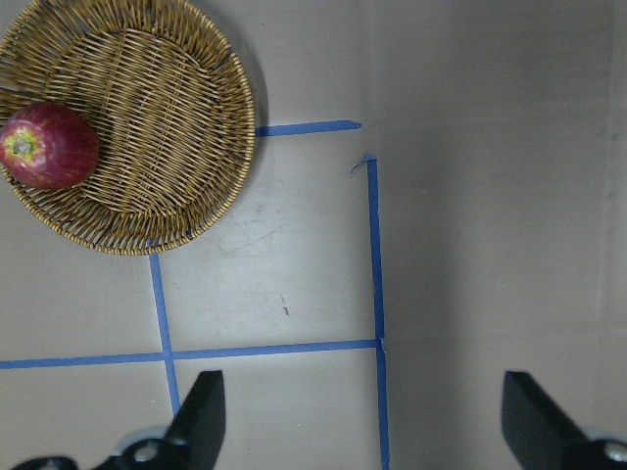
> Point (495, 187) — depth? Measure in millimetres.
462 mm
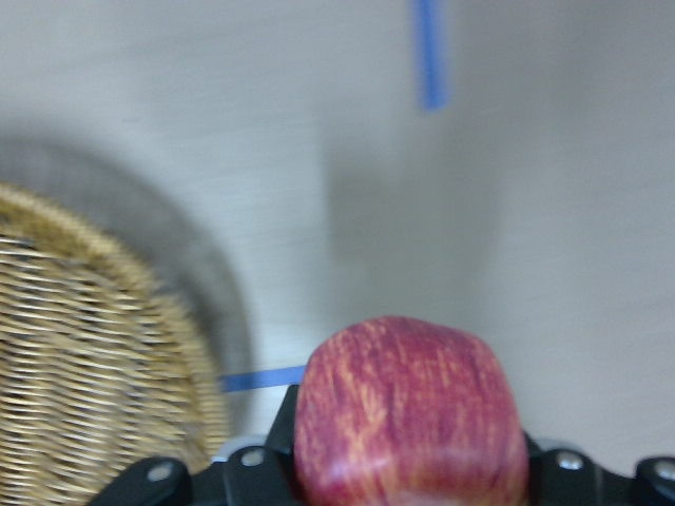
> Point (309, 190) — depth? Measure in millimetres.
214 mm
